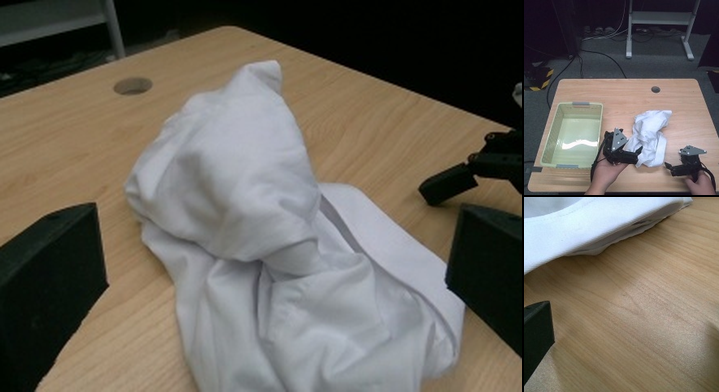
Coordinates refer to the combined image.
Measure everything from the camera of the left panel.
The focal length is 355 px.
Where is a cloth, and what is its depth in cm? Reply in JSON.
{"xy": [263, 245], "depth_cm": 18.4}
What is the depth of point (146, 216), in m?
0.259
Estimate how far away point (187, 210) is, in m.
0.234
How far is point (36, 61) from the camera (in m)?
1.889
